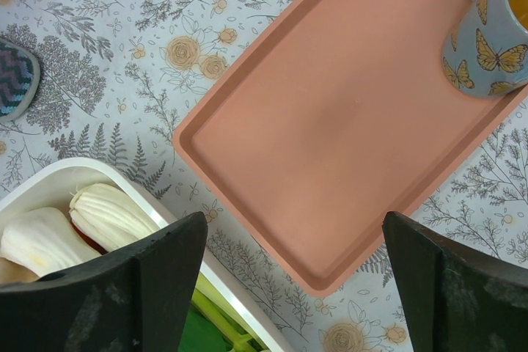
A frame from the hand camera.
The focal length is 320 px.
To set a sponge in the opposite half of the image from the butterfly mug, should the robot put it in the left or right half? Left.
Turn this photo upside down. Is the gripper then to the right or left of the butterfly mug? Right.
